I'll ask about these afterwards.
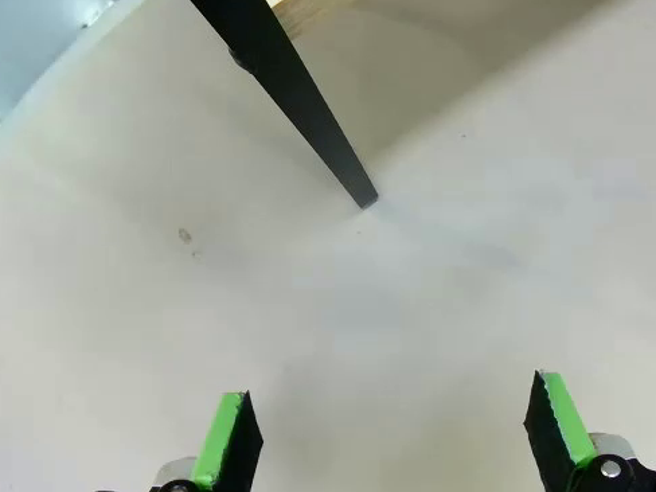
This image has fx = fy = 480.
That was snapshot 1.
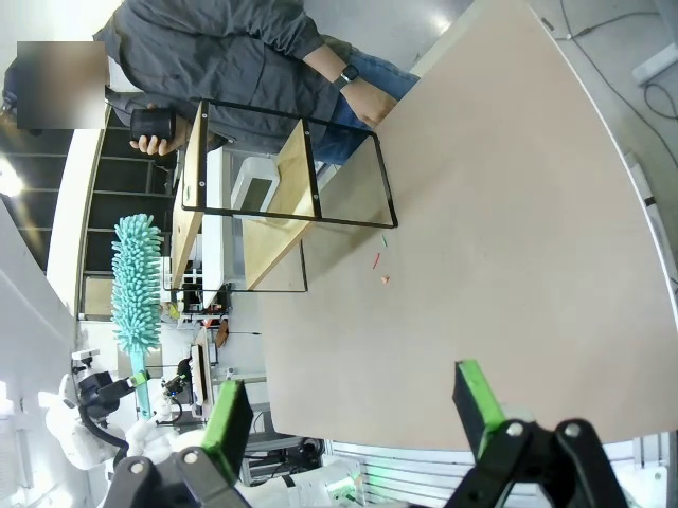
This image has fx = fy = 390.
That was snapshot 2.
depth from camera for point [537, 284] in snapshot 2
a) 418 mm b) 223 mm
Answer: a) 418 mm
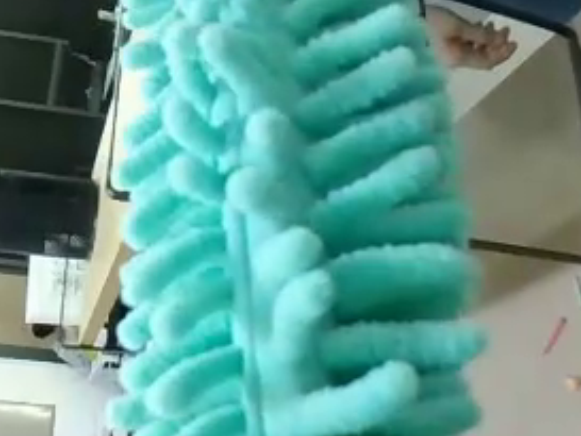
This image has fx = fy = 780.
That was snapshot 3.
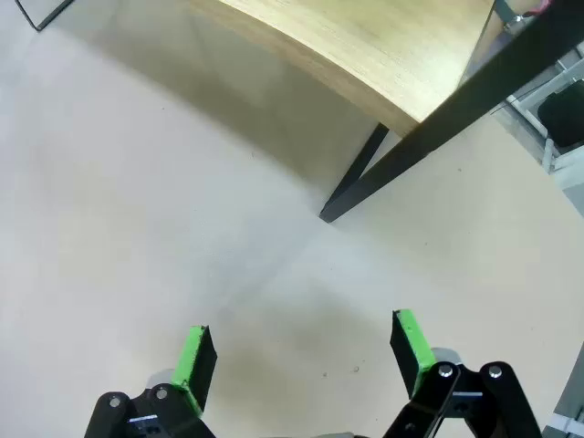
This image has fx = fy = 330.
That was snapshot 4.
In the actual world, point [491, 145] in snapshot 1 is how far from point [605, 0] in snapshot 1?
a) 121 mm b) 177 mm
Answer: a) 121 mm
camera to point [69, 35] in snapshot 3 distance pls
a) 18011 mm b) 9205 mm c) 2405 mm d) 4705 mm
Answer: d) 4705 mm
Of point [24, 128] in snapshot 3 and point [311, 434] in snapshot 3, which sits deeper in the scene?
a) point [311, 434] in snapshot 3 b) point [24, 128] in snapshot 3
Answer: b) point [24, 128] in snapshot 3
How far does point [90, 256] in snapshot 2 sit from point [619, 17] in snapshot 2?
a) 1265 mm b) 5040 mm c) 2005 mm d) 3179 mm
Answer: b) 5040 mm
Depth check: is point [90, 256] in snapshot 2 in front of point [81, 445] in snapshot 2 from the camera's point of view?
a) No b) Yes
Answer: a) No
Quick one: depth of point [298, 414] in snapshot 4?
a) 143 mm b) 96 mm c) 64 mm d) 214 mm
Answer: d) 214 mm
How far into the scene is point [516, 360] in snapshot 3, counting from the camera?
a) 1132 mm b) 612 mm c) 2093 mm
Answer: b) 612 mm
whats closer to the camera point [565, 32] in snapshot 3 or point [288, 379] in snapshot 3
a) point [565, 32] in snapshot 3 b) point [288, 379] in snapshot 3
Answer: b) point [288, 379] in snapshot 3
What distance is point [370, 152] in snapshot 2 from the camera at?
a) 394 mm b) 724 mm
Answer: b) 724 mm
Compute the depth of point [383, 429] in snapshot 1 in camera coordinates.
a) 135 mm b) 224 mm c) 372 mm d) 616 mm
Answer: b) 224 mm
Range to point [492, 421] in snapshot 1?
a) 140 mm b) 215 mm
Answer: b) 215 mm
